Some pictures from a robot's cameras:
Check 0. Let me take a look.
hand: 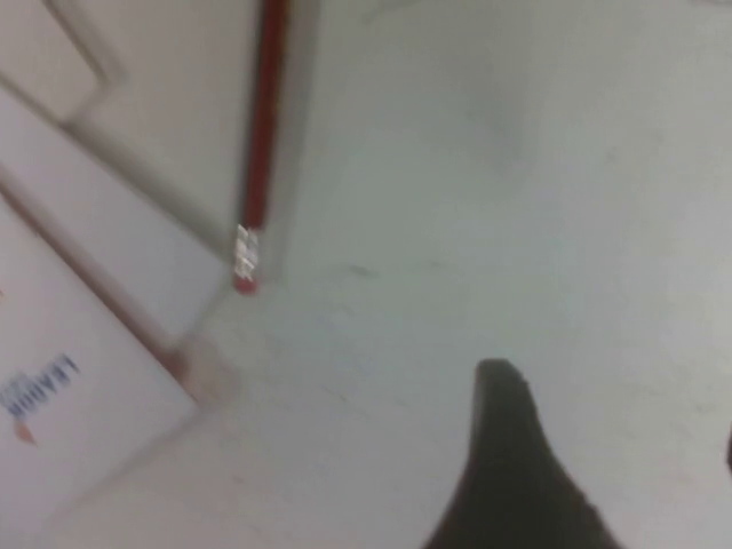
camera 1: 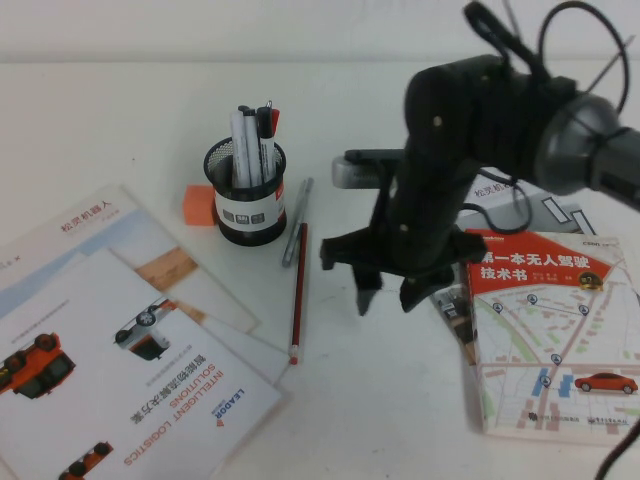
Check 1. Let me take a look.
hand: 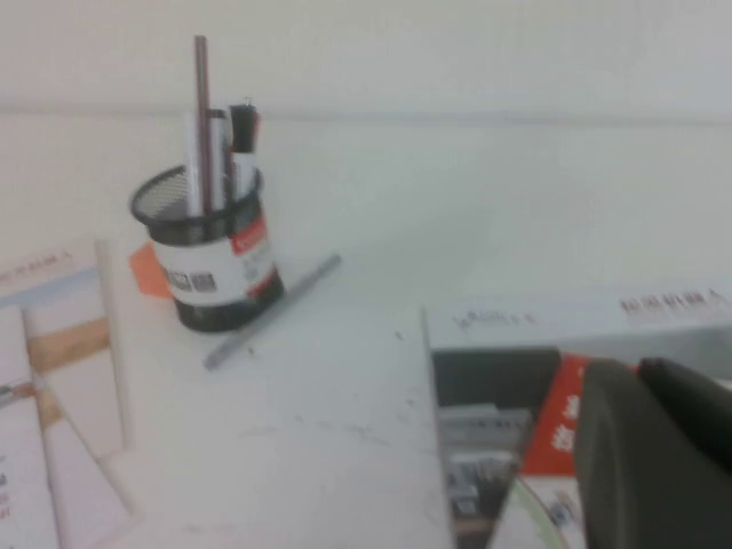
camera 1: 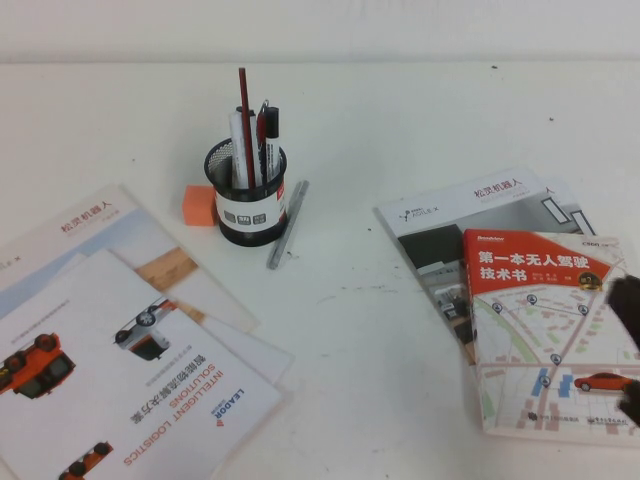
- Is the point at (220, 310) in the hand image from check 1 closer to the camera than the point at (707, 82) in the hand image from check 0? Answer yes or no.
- no
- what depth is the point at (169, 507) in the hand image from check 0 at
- about 251 millimetres
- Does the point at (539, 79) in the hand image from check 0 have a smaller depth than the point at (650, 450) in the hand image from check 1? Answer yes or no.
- no
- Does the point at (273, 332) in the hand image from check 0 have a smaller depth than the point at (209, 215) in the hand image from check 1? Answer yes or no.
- yes
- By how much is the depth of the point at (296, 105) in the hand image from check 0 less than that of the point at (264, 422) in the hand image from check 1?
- 240 millimetres
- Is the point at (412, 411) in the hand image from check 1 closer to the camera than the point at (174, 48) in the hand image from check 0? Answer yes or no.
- no
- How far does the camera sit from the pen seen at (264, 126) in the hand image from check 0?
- about 190 millimetres
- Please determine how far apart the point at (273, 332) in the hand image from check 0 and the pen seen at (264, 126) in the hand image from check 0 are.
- about 64 millimetres
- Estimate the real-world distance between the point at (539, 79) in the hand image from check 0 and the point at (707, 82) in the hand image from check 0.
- about 40 millimetres
